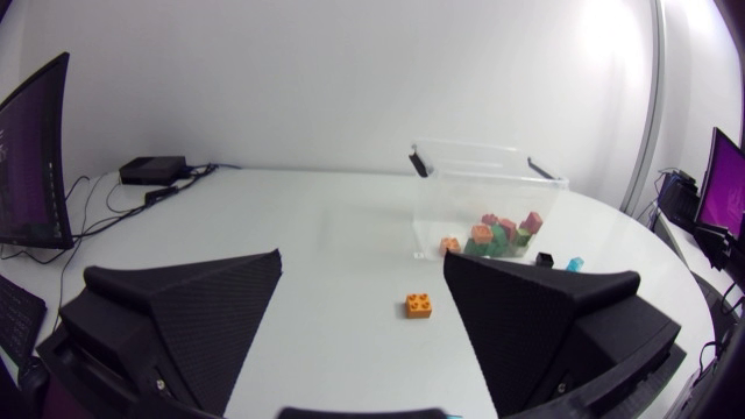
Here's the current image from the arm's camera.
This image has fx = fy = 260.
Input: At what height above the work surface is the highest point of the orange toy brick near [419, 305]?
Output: 22 mm
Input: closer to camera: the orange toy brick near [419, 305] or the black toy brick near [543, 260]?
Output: The orange toy brick
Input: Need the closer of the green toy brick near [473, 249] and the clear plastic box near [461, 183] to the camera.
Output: The clear plastic box
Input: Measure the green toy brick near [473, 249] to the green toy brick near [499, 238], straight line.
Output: 55 mm
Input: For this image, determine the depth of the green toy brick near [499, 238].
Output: 427 mm
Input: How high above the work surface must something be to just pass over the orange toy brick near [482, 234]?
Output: 77 mm
